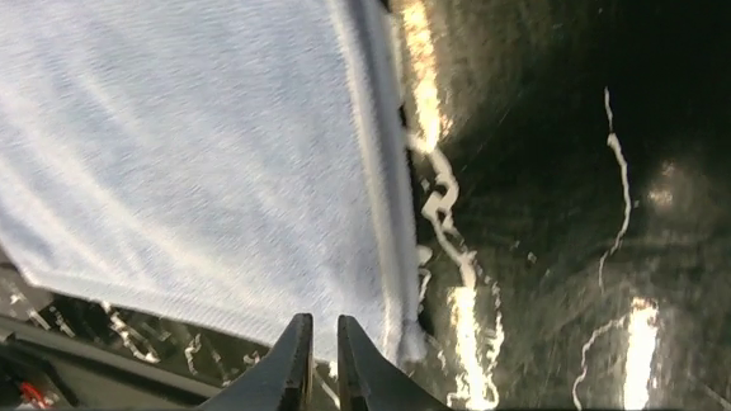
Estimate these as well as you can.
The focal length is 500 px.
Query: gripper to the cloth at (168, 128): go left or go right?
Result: Left.
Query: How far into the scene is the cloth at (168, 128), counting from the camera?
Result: 17.0 cm.
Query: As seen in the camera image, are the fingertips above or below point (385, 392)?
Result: Above.
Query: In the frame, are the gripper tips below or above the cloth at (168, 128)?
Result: Below.
